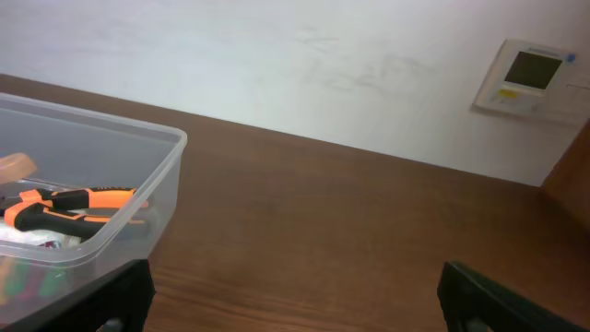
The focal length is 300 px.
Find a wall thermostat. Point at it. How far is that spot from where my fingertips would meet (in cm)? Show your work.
Where the fingertips would meet: pixel (291, 274), depth ≈ 9.5 cm
Wall thermostat: pixel (527, 73), depth ≈ 53.0 cm
Forward = object depth - fingertip depth = 53.0 - 9.5 = 43.5 cm
Right of the fingertips ≈ 42.2 cm
Down from the fingertips ≈ -19.9 cm
Distance = sqrt(forward^2 + right^2 + down^2) = sqrt(43.5^2 + 42.2^2 + (-19.9)^2) = 63.8 cm
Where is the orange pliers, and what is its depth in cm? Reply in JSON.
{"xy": [35, 211], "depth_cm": 24.2}
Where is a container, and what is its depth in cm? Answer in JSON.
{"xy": [93, 148], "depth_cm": 33.0}
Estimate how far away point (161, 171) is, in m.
0.25
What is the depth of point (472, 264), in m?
0.39
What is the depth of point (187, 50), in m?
0.57
